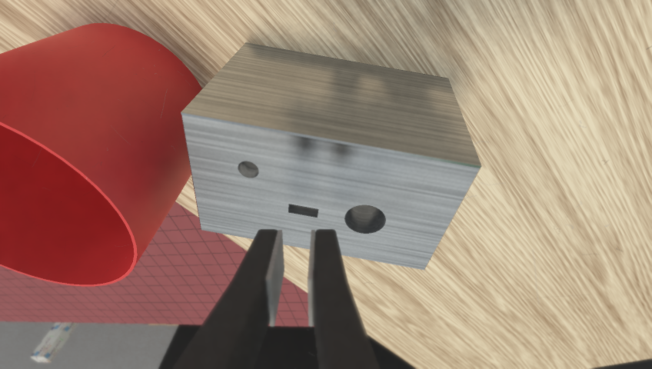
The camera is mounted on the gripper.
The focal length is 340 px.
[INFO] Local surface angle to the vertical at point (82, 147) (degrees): 1°
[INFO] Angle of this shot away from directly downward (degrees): 41°
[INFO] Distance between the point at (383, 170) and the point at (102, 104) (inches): 4 in
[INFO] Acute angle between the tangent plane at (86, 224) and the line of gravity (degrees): 2°
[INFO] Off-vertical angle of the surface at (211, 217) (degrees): 90°
